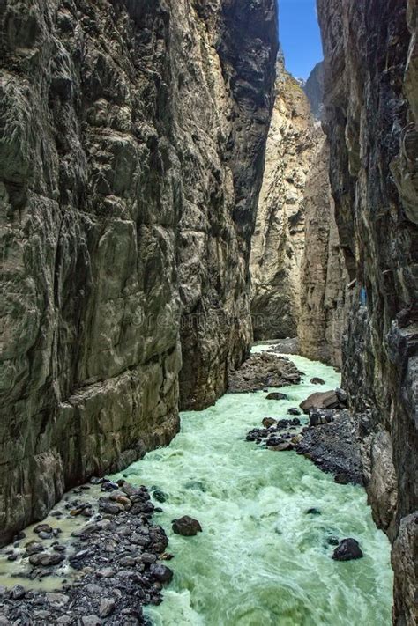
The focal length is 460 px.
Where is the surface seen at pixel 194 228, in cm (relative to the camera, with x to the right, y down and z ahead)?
(-67, -388, 2094)

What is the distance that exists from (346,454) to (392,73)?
10.0 meters

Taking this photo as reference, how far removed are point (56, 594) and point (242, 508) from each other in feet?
15.6

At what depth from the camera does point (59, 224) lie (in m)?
9.86

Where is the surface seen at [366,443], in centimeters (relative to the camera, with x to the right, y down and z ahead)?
(414, 343, 1202)

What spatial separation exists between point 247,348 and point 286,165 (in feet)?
108

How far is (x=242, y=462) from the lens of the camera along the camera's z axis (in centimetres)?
1340

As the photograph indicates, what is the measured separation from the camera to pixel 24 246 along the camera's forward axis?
8156 mm

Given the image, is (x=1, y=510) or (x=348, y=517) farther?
(x=348, y=517)

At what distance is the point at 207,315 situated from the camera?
21578 mm

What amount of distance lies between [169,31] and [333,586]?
17.0 m

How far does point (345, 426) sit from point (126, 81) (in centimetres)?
1300

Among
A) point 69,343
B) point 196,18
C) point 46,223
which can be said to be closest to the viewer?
point 46,223

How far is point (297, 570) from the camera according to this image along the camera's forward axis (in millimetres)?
8172

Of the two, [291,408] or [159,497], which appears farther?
[291,408]

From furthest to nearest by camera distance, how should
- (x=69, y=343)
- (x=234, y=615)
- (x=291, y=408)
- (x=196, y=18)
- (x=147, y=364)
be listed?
(x=196, y=18)
(x=291, y=408)
(x=147, y=364)
(x=69, y=343)
(x=234, y=615)

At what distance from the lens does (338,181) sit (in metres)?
18.4

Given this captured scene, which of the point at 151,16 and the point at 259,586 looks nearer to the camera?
the point at 259,586

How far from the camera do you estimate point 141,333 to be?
1356 cm

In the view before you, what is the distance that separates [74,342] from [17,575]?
5089 mm

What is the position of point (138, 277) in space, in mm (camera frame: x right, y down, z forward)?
(-2049, -1031, 13352)

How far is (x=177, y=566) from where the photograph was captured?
26.8 feet

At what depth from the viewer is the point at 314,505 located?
10617 mm
